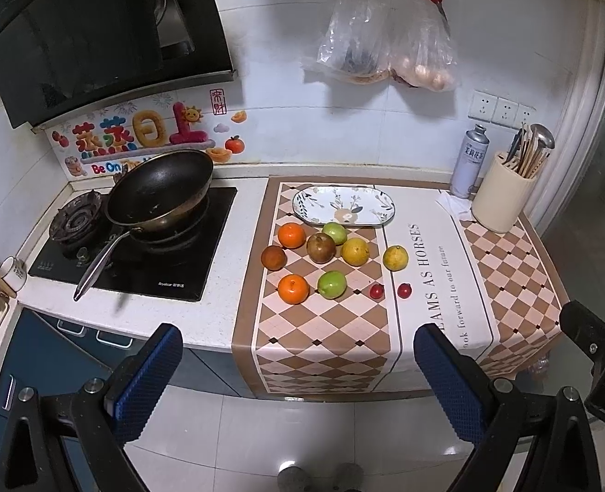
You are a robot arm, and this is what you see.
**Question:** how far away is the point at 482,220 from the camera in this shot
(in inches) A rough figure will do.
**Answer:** 28

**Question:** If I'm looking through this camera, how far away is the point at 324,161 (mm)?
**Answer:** 838

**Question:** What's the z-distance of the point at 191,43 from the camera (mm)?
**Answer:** 479

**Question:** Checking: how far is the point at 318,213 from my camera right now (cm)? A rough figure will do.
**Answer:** 74

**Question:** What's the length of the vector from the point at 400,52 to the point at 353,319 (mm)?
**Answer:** 616

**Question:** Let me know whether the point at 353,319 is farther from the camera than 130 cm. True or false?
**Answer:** False

